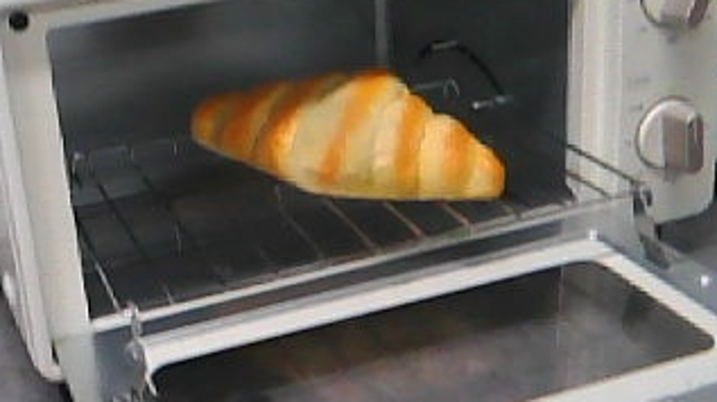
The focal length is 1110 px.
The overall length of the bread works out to 5.5 in.
